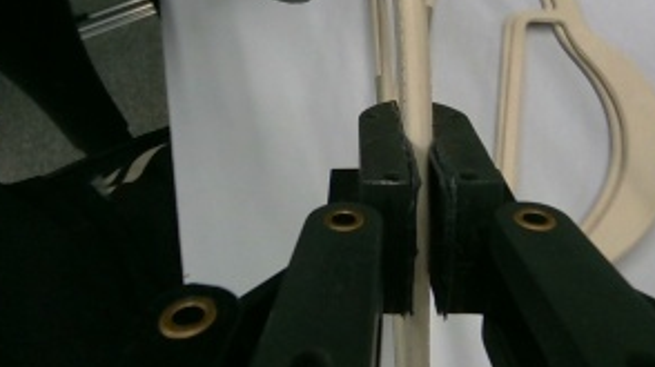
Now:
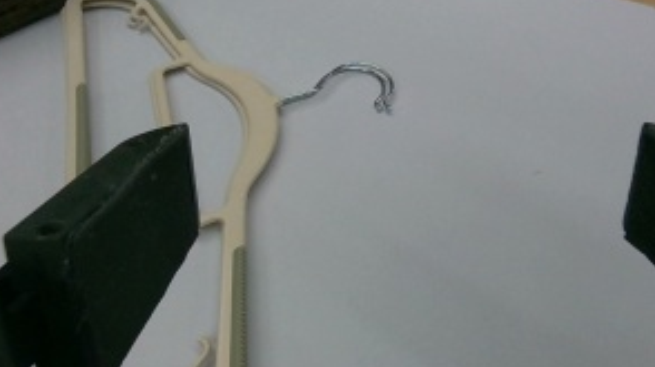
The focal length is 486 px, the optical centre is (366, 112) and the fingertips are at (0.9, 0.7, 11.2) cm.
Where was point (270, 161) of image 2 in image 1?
[637, 245]
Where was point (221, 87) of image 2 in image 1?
[597, 80]
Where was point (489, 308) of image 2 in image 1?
out of view
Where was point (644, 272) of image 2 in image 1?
out of view
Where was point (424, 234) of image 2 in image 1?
out of view
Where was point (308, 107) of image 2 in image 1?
out of view
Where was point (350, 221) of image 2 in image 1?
out of view
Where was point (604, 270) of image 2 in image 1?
out of view
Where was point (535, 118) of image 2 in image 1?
out of view
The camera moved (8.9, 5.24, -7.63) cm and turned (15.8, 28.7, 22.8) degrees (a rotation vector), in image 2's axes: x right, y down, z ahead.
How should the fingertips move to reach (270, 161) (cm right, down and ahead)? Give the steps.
Same point in image 1: (637, 245)
Lens distortion: small
Without the rotation = (637, 245) rotated by (-15.8, -28.7, -22.8) degrees = (437, 302)
Parallax in x = 437 - 270 = 167 px
Pixels from centre = 437 - 366 = 71 px
Depth = (focal length * move right - pixels from centre * move ahead) / parallax = (486 * 8.9 - 71 * (-7.63)) / 167 = (4325.4 - (-541.73)) / 167 = 4867.13 / 167 = 29.1 cm
Right of the camera = (x - centre x) * depth / focal length = (270 - 366) * 29.1 / 486 = -5.7 cm
Down from the camera = (y - centre y) * depth / focal length = (161 - 112) * 29.1 / 486 = 2.9 cm
From the fingertips = (right, down, depth) - fingertips = (-5.7, 2.9, 29.1) - (0.9, 0.7, 11.2) = (-6.6, 2.2, 17.9) cm
Between the fingers? no
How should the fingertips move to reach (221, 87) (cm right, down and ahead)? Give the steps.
Same point in image 1: (597, 80)
Lens distortion: small
Without the rotation = (597, 80) rotated by (-15.8, -28.7, -22.8) degrees = (342, 178)
Parallax in x = 342 - 221 = 121 px
Pixels from centre = 342 - 366 = -24 px
Depth = (focal length * move right - pixels from centre * move ahead) / parallax = (486 * 8.9 - (-24) * (-7.63)) / 121 = (4325.4 - 183.12) / 121 = 4142.28 / 121 = 34.2 cm
Right of the camera = (x - centre x) * depth / focal length = (221 - 366) * 34.2 / 486 = -10.2 cm
Down from the camera = (y - centre y) * depth / focal length = (87 - 112) * 34.2 / 486 = -1.8 cm
From the fingertips = (right, down, depth) - fingertips = (-10.2, -1.8, 34.2) - (0.9, 0.7, 11.2) = (-11.1, -2.5, 23.0) cm
Between the fingers? no
